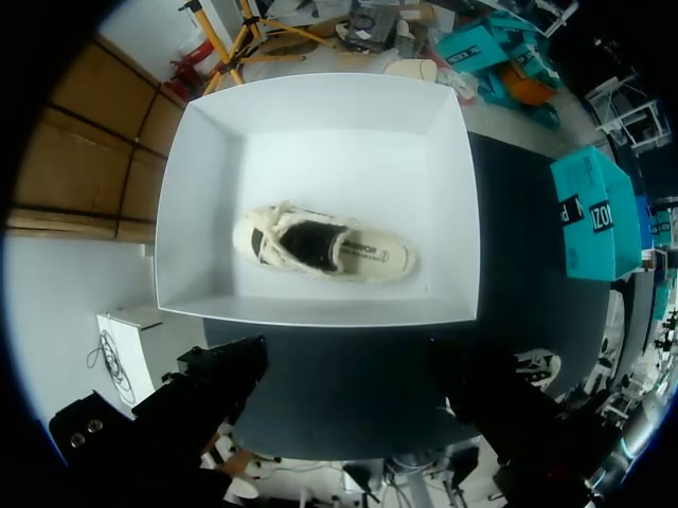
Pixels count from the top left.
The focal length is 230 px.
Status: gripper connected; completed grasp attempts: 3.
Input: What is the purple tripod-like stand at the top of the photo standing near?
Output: The tripod-like stand is yellow, not purple, and it stands near some red objects.
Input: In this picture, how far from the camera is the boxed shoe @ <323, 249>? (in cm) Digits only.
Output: 26.4
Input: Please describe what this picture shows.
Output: The picture shows a cream-coloured shoe lying in an open white box on a dark table, with gripper parts in the foreground and a cluttered room with teal boxes in the background.
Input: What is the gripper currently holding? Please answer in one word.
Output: Nothing
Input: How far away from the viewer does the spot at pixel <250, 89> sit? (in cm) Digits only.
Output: 21.5
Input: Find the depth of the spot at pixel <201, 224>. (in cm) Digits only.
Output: 30.2
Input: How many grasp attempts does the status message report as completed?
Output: The status message reports 3 completed grasp attempts.
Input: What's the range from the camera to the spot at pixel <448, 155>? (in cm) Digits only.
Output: 25.6
